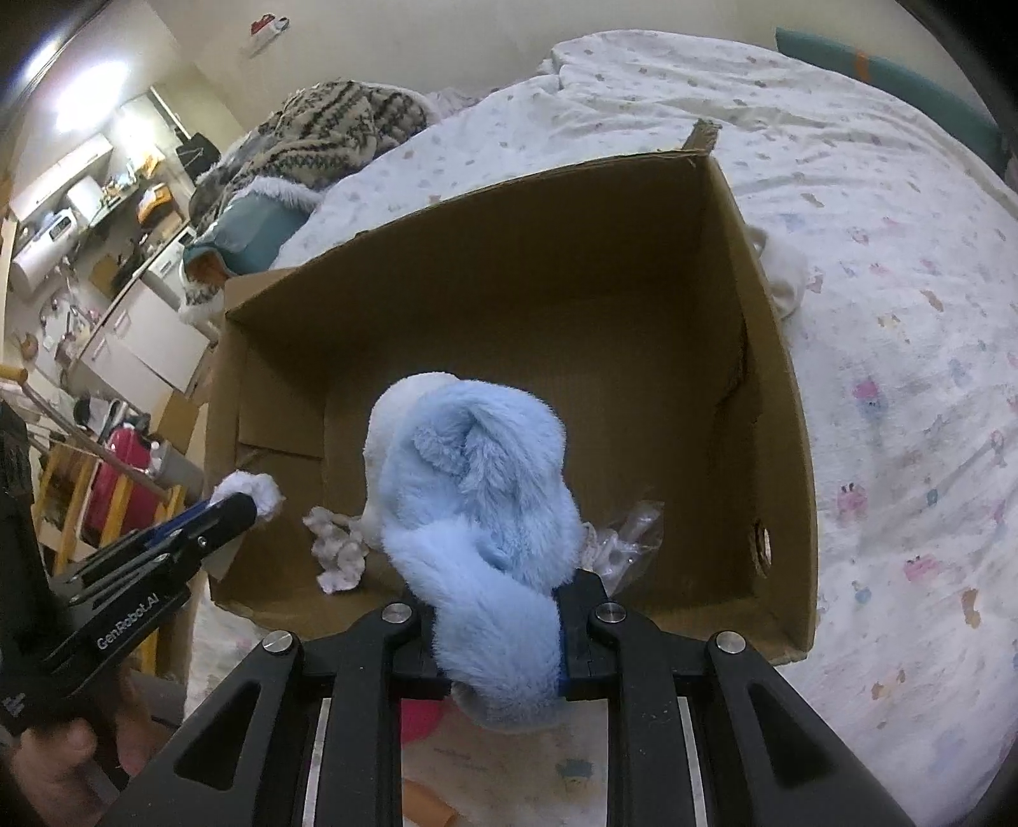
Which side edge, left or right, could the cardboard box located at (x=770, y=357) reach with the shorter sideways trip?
right
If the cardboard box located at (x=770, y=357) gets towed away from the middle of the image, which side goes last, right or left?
left
